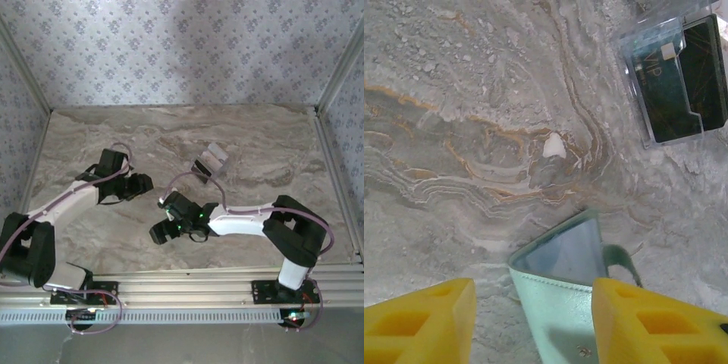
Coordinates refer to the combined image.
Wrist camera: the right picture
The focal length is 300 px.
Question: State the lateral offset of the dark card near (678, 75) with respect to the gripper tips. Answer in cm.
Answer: 11.2 cm to the right.

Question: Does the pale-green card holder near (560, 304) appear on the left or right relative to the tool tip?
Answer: Right.

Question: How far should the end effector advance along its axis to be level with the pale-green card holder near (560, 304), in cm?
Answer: 6.2 cm.

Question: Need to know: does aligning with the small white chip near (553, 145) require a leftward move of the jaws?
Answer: No.

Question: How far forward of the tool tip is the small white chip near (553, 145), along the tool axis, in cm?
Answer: 13.2 cm.

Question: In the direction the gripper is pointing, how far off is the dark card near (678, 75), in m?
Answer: 0.175 m.

